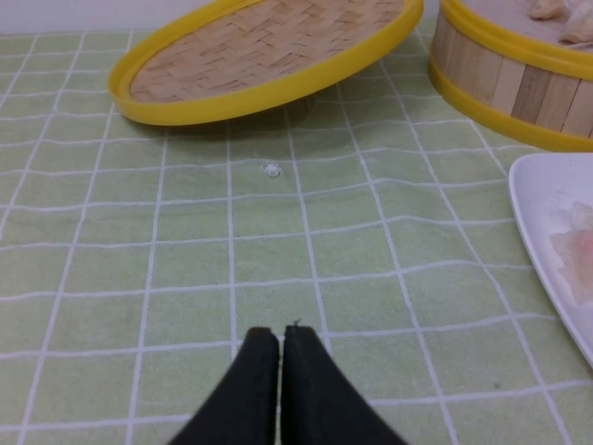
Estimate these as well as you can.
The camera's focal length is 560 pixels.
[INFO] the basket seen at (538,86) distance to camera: 39.7 centimeters
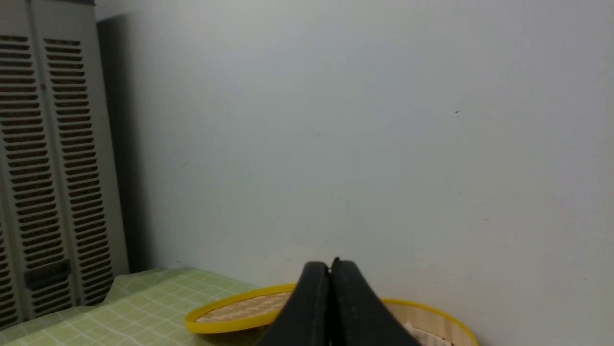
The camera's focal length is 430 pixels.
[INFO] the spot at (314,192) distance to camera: 55.9 centimeters
